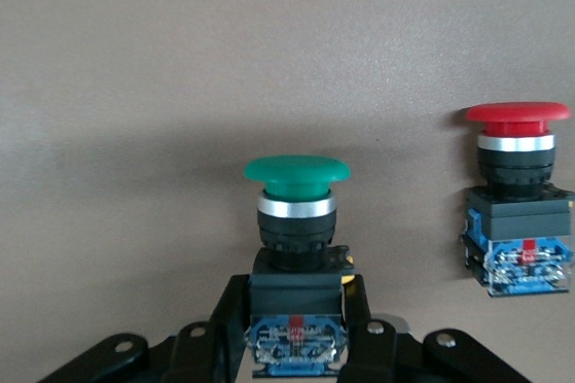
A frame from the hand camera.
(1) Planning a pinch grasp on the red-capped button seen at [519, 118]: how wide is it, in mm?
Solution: 14 mm
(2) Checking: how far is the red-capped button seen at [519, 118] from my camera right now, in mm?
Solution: 154 mm
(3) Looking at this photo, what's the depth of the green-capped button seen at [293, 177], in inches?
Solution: 5.4 in
